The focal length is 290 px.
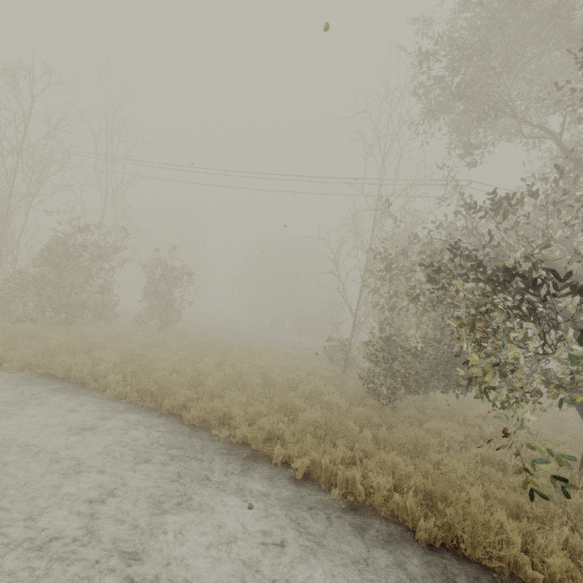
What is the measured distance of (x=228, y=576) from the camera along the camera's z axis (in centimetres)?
365

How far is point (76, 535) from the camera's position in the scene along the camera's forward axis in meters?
3.89

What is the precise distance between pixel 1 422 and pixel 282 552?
631cm

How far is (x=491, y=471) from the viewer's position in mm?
6535

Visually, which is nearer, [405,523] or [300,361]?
[405,523]

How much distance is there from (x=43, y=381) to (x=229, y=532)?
7276 millimetres

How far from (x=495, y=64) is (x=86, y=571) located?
1395 centimetres

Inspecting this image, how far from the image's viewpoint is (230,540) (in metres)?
4.14

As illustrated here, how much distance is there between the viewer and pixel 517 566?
14.0 ft

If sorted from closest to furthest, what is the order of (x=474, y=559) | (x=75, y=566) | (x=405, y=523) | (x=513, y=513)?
(x=75, y=566)
(x=474, y=559)
(x=405, y=523)
(x=513, y=513)

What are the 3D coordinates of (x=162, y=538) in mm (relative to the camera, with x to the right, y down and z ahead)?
(-1783, 3420, 4031)

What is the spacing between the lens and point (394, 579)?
392 cm

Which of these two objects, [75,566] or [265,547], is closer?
[75,566]

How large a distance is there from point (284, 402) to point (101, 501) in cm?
478

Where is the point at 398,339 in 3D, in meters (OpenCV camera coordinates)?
(4.41, 1.97, 12.00)

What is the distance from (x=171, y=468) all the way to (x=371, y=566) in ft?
12.1

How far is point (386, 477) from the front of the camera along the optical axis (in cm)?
571

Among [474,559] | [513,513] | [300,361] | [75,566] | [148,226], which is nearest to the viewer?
[75,566]

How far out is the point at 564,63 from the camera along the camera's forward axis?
1002 centimetres

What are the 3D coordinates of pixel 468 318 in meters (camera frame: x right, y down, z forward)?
(2.65, 0.40, 4.37)

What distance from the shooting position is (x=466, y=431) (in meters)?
9.31

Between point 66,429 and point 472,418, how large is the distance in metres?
12.1

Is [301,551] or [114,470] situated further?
[114,470]
